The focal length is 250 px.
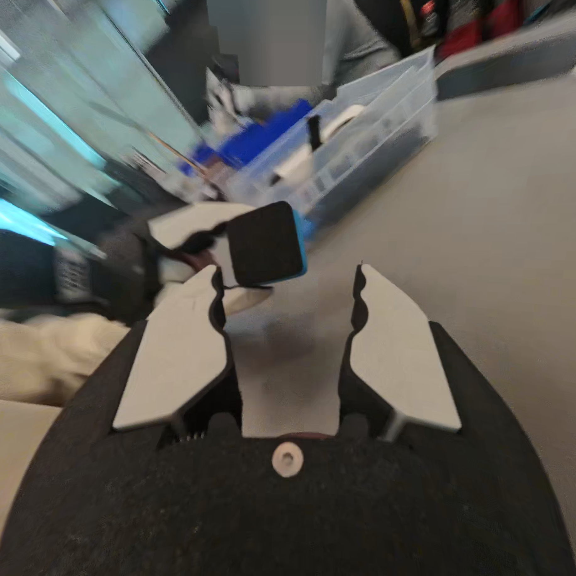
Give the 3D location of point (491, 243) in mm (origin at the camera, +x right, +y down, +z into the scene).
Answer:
(171, -38, 209)

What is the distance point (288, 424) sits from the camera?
0.209m

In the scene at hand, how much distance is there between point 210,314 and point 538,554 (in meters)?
0.092

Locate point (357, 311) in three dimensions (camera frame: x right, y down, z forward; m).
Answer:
(0.029, 0.010, 0.103)

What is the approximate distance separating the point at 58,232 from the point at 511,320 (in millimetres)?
5357

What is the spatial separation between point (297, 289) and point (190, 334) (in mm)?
241

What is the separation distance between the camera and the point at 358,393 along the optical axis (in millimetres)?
70

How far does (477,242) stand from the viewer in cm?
21.8

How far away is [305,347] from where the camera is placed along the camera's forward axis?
0.251 m

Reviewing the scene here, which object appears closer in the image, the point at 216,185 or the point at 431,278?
the point at 431,278

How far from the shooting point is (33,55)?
3.476 metres

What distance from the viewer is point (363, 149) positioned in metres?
0.325

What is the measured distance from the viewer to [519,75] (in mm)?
340

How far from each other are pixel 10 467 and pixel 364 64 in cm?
147.7

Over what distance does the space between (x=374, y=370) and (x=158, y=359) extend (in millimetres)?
62

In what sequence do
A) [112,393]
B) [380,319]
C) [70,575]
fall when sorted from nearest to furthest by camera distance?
[70,575] < [112,393] < [380,319]

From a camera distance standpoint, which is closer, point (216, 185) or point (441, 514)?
point (441, 514)

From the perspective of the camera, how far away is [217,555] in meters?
0.039

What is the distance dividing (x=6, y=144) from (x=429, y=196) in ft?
19.019

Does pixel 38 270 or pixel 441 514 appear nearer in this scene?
pixel 441 514

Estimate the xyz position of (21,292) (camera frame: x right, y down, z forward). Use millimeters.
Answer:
(-153, 3, 148)

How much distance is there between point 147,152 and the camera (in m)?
4.349

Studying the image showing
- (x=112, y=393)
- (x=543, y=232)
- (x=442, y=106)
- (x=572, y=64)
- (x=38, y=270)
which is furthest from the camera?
(x=442, y=106)
